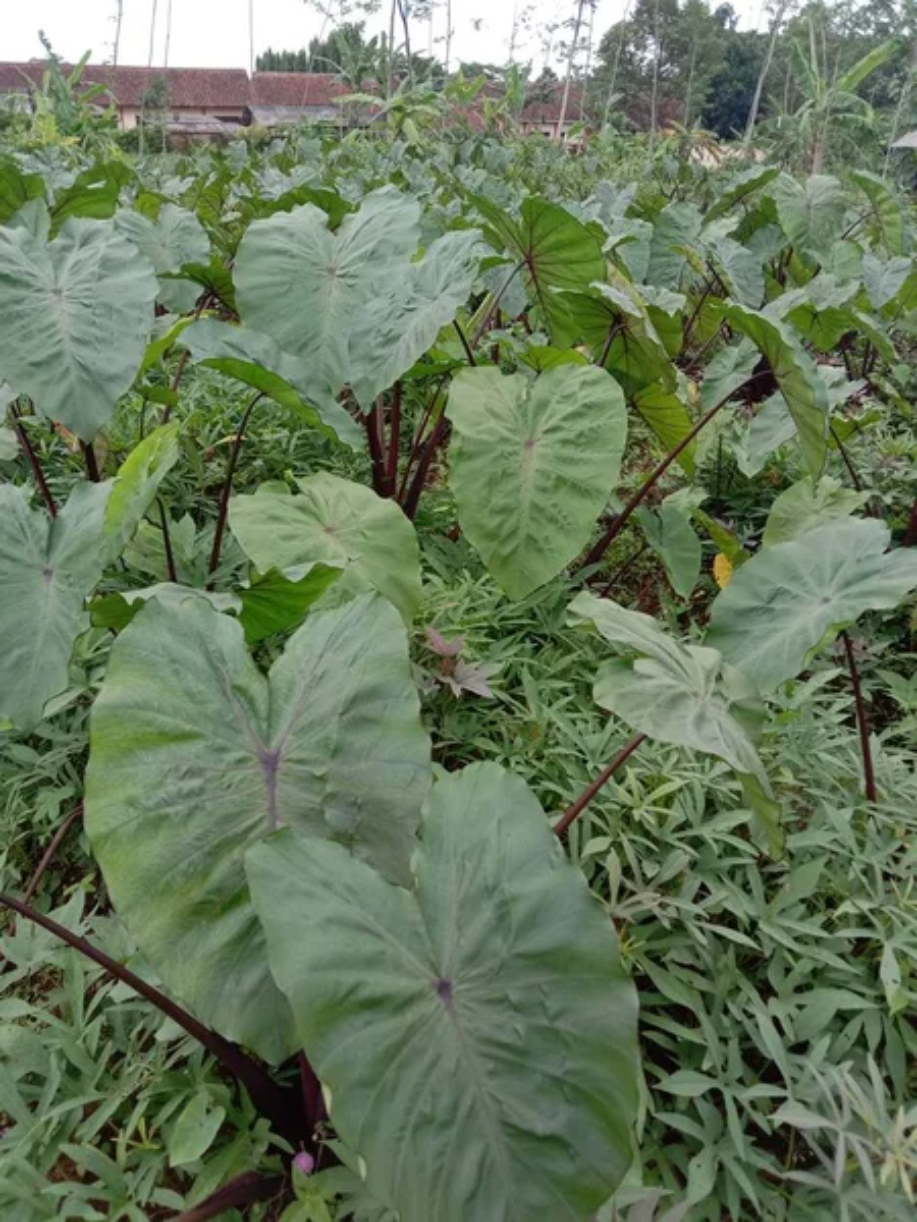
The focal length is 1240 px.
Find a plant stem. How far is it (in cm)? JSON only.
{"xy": [229, 489], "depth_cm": 244.5}
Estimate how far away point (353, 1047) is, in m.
1.828
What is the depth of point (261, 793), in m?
1.924
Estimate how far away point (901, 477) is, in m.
2.705
